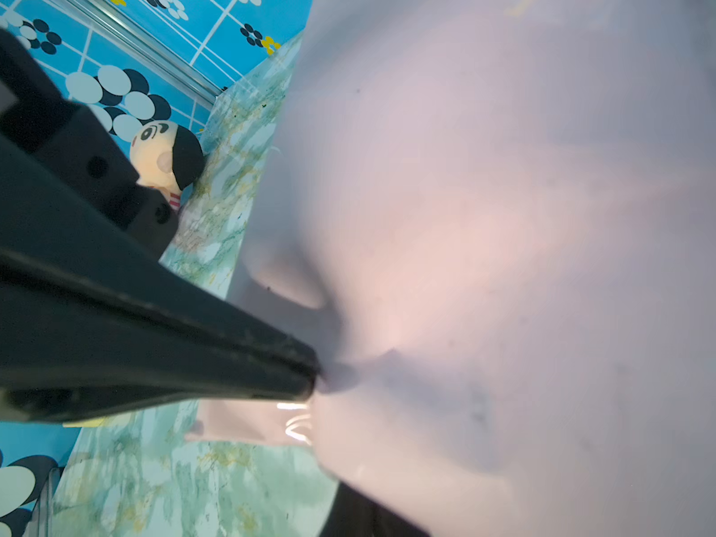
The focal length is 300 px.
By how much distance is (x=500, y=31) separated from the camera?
7.1cm

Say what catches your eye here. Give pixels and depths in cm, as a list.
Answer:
- plush doll (167, 159): 45.3 cm

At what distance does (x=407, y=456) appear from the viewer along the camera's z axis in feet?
0.21

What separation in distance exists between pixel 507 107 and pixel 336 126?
53 mm

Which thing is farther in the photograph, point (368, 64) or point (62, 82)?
point (62, 82)

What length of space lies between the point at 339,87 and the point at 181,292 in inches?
3.18

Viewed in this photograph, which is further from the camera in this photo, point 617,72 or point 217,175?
point 217,175

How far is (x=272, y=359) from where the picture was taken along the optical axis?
0.07m

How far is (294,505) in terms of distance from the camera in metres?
0.17

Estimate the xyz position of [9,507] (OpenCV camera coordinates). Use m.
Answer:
(-0.563, 0.358, 0.503)

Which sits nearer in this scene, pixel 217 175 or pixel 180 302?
pixel 180 302

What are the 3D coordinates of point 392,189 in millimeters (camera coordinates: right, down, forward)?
(9, -19, 77)

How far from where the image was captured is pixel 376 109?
88 millimetres

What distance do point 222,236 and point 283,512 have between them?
0.907 feet

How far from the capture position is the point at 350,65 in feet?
0.34

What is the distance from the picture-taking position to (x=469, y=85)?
0.237 ft

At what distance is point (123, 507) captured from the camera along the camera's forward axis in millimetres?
312

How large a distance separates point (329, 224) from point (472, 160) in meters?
0.04
